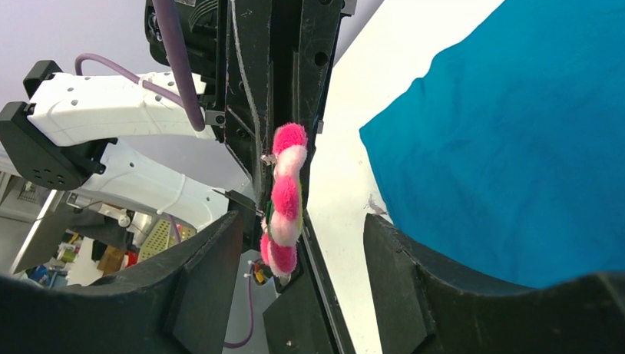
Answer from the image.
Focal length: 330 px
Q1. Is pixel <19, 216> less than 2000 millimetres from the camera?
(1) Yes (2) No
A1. (2)

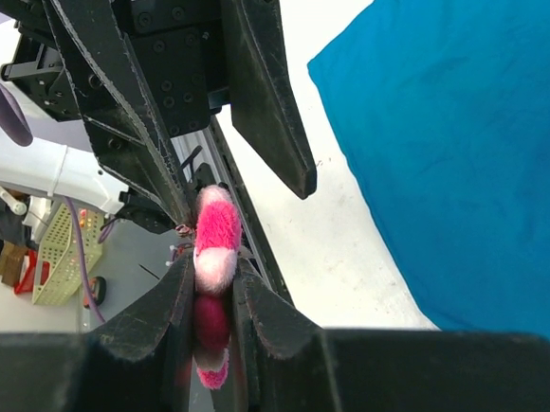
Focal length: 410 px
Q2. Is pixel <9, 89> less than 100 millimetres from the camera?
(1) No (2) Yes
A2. (1)

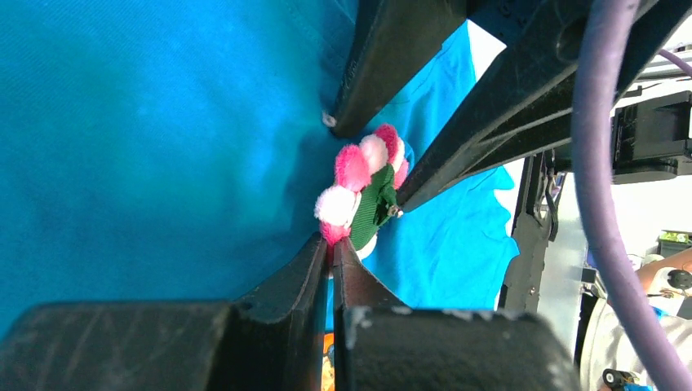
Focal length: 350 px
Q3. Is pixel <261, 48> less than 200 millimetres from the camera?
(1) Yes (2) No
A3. (1)

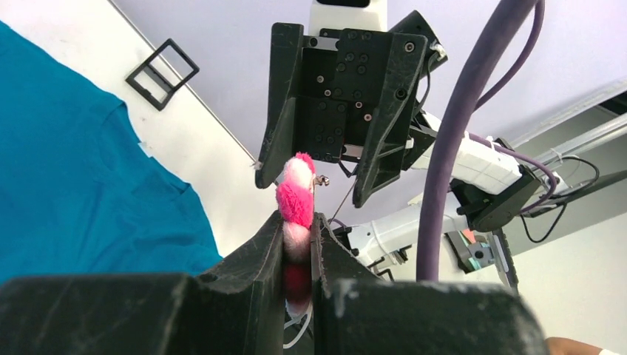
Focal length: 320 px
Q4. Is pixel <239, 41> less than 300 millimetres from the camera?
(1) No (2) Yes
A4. (1)

